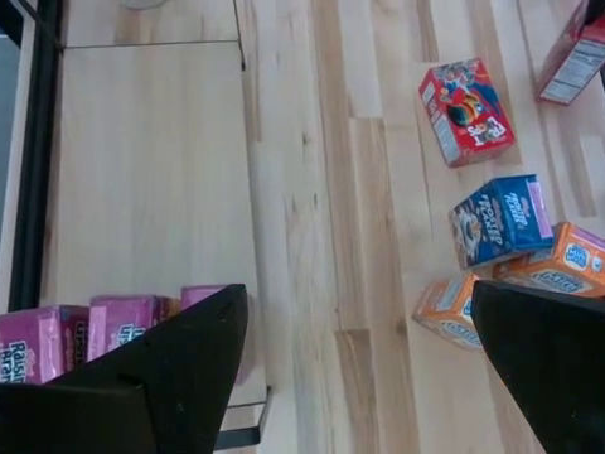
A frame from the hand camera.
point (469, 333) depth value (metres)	0.373
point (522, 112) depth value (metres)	0.538
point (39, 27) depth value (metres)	0.489
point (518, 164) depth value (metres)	0.519
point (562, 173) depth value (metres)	0.518
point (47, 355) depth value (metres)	0.286
